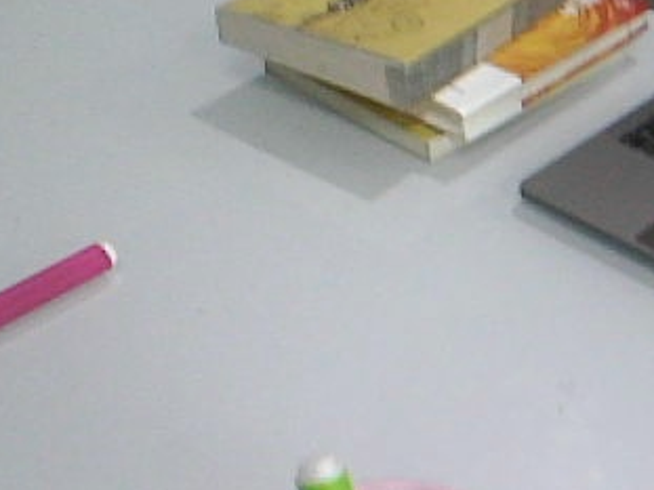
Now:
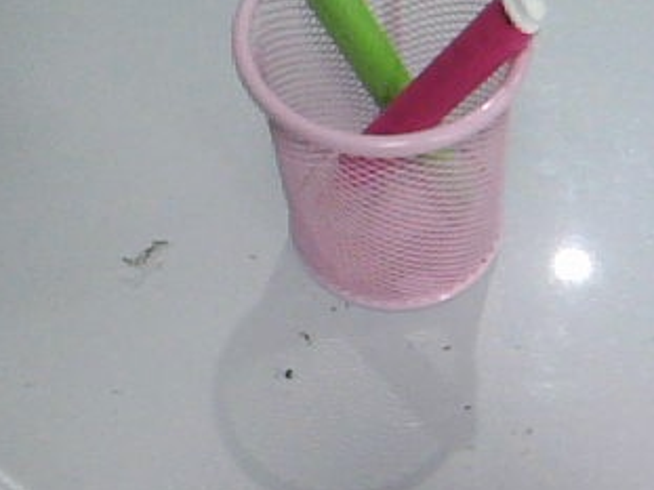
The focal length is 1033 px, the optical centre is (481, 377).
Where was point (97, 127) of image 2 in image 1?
out of view
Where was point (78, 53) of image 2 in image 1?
out of view
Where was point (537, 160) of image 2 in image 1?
out of view
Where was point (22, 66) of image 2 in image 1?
out of view
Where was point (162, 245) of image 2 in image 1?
out of view
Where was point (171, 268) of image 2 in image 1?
out of view
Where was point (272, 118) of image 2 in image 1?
out of view
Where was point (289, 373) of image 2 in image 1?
out of view
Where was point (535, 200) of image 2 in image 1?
out of view
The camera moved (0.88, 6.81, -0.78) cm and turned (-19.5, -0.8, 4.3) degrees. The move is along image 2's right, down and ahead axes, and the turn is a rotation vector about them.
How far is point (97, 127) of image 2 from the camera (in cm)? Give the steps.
Match in image 1: out of view, so can't triangulate
Depth ≈ 41.7 cm
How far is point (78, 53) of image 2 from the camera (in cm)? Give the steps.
Match in image 1: out of view, so can't triangulate
Depth ≈ 43.3 cm
